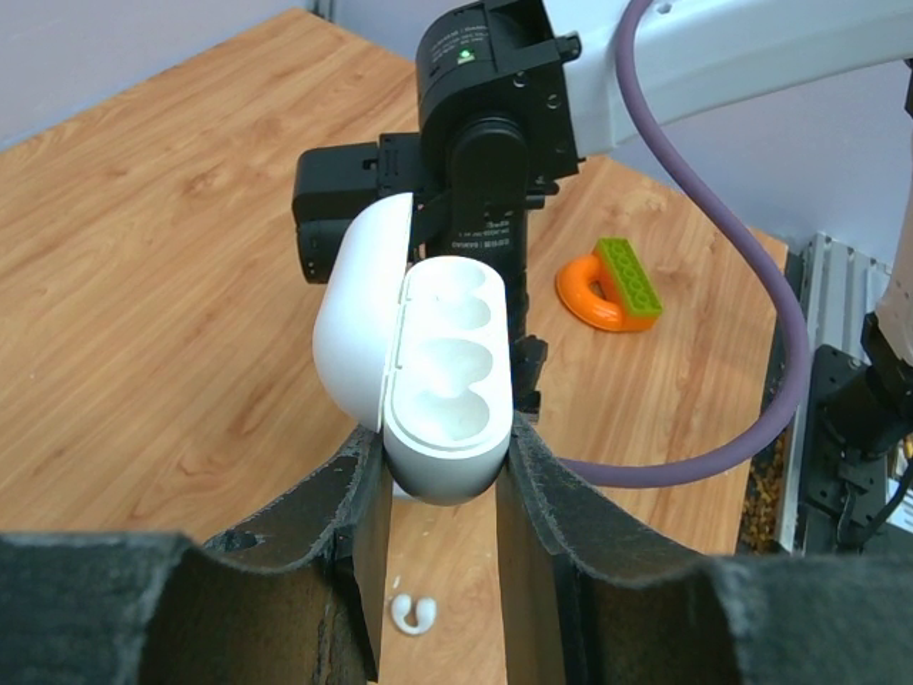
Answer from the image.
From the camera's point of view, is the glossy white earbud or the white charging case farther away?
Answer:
The glossy white earbud.
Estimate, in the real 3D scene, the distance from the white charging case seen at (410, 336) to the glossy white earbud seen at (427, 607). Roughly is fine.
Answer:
Roughly 12 inches.
